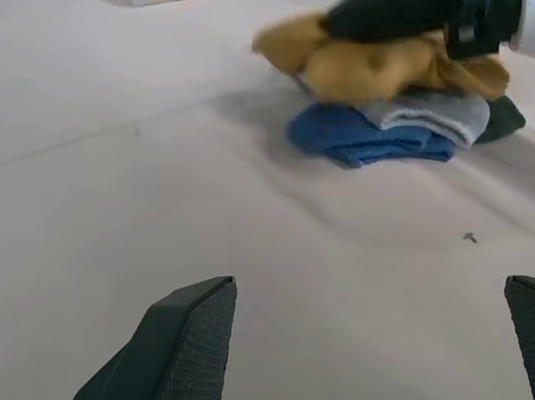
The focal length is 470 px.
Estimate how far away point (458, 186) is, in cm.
28.3
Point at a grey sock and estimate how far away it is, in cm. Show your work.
Pixel: (431, 111)
Endpoints: (373, 102), (486, 125)
Span in the image = √((486 − 373)² + (125 − 102)²) = 115 px
Real span ≈ 7.4 cm
Depth = focal length × real span ÷ span in the image = 470 × 7.4 ÷ 115 = 30.2 cm
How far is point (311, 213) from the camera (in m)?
0.246
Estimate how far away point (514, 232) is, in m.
0.263
